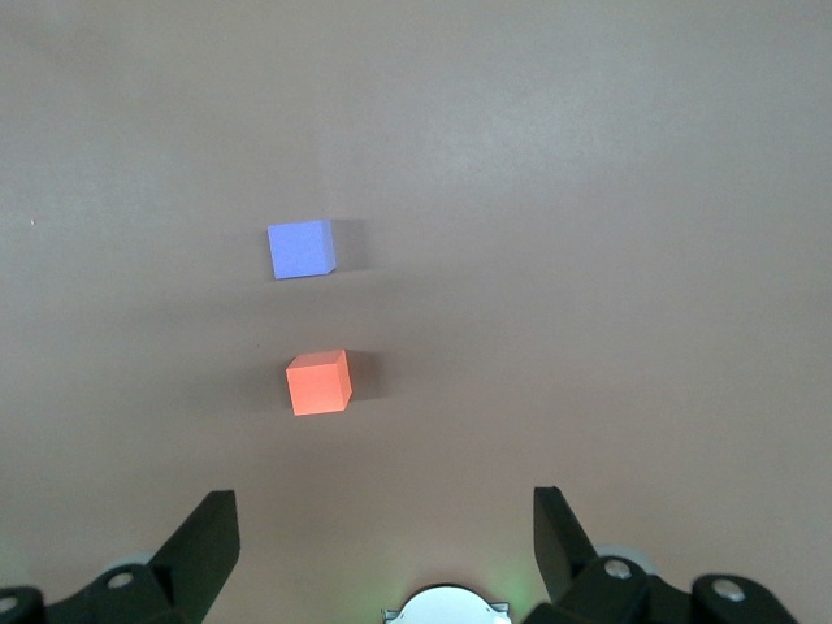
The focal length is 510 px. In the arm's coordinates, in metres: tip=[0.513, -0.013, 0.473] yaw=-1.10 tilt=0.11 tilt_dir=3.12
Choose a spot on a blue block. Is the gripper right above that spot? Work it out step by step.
Blue block: pixel (302, 246)
Spot straight below the gripper: (425, 282)
Offset right in the picture: about -0.134 m
Offset up in the picture: about 0.051 m
Picture right, in the arm's axes = (cos(yaw), sin(yaw)) = (cos(-1.10), sin(-1.10)) = (0.454, -0.891)
Picture up, in the arm's axes = (-sin(yaw), cos(yaw)) = (0.891, 0.454)
Move = offset right * picture right + offset up * picture up = -0.134 * (0.454, -0.891) + 0.051 * (0.891, 0.454) = (-0.015, 0.143) m
Target = tip + move = (0.513, -0.013) + (-0.015, 0.143) = (0.498, 0.130) m
Distance to move = sqrt((-0.015)^2 + 0.143^2) = 0.144 m
Lined up (within 0.02 m)? 0.144 >= 0.02, so no
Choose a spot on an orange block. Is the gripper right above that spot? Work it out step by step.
Orange block: pixel (319, 376)
Spot straight below the gripper: (425, 282)
Offset right in the picture: about -0.125 m
Offset up in the picture: about -0.101 m
Picture right, in the arm's axes = (cos(yaw), sin(yaw)) = (cos(-1.10), sin(-1.10)) = (0.454, -0.891)
Picture up, in the arm's axes = (-sin(yaw), cos(yaw)) = (0.891, 0.454)
Move = offset right * picture right + offset up * picture up = -0.125 * (0.454, -0.891) + (-0.101) * (0.891, 0.454) = (-0.147, 0.066) m
Target = tip + move = (0.513, -0.013) + (-0.147, 0.066) = (0.366, 0.053) m
Distance to move = sqrt((-0.147)^2 + 0.066^2) = 0.161 m
Lined up (within 0.02 m)? 0.161 >= 0.02, so no
